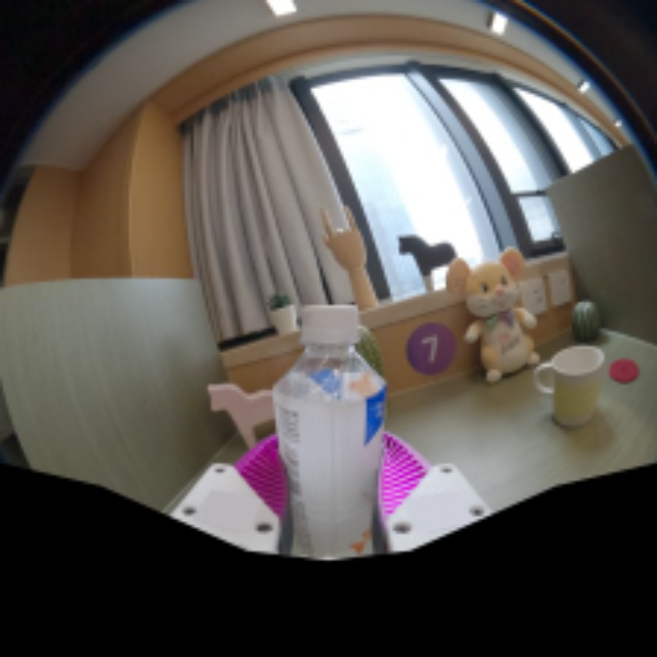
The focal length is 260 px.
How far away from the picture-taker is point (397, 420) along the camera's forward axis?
1.445ft

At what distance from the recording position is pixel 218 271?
850 millimetres

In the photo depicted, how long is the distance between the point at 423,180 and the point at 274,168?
2.426ft

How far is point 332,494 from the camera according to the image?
10.0 centimetres

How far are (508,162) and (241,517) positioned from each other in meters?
1.67

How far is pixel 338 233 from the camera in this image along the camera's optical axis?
0.63m

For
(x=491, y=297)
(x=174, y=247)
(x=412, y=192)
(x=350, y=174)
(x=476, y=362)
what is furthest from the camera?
(x=412, y=192)

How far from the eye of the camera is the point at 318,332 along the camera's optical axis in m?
0.11

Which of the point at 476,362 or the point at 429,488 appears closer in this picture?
the point at 429,488

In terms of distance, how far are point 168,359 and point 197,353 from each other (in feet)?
0.34

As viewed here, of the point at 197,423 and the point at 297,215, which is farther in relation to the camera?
the point at 297,215

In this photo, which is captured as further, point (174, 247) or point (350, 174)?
point (350, 174)

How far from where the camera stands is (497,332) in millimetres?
425

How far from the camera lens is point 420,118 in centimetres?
101.9

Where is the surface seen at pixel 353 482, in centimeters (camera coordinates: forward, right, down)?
(10.1, 1.1, 7.0)

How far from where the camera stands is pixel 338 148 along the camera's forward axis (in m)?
0.98

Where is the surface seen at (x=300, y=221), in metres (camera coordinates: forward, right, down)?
(0.846, -0.101, -0.373)

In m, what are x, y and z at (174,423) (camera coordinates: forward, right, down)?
(0.395, -0.293, 0.182)

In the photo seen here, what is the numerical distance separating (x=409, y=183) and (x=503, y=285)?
934mm

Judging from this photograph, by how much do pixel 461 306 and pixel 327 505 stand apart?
0.52 meters

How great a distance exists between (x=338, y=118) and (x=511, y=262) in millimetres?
1255

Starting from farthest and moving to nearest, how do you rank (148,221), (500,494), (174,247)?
(174,247) → (148,221) → (500,494)

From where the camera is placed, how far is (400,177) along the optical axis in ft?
3.56
